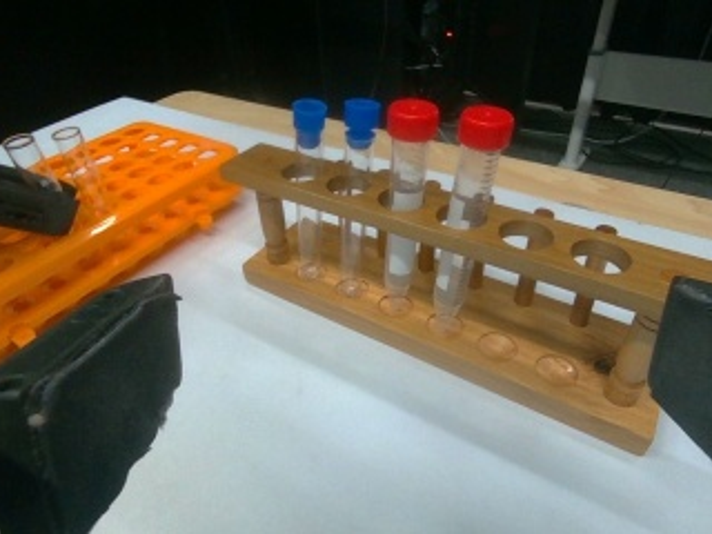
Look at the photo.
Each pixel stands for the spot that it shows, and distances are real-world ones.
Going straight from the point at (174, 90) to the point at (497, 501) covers 1548 mm.
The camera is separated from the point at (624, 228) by 346 mm.
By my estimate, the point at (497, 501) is 201 mm from the camera.
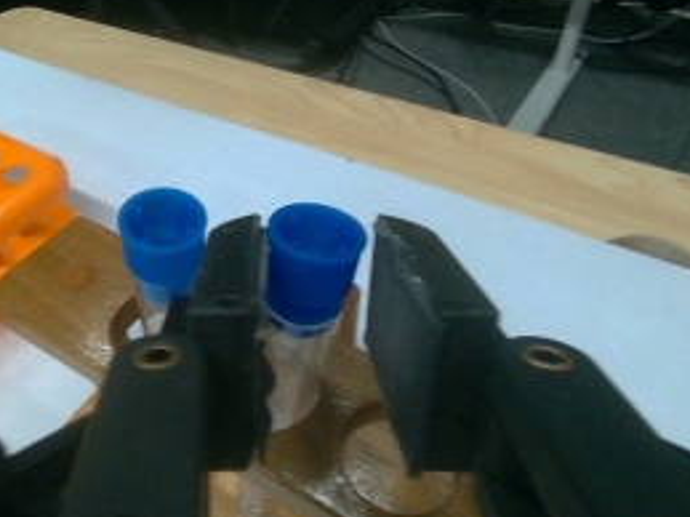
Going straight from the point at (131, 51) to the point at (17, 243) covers 262 mm.
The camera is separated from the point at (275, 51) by 1520 mm.
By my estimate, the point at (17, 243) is 231 mm from the camera.
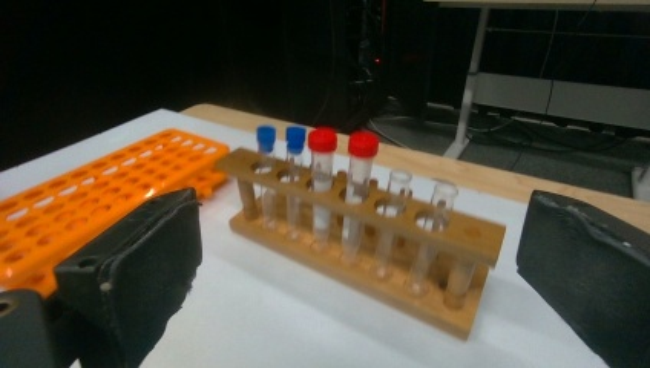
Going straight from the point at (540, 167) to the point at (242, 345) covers 1715 mm.
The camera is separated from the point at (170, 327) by 261 mm.
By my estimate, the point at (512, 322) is 252 mm from the camera.
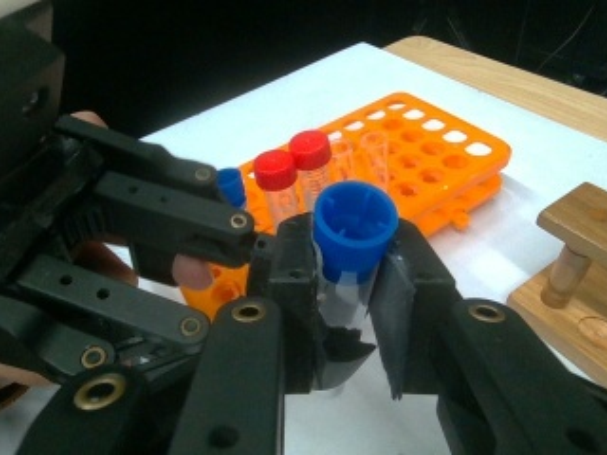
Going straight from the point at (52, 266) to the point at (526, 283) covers 247 mm.
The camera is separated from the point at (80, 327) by 109 mm.
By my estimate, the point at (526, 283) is 249 mm from the camera.
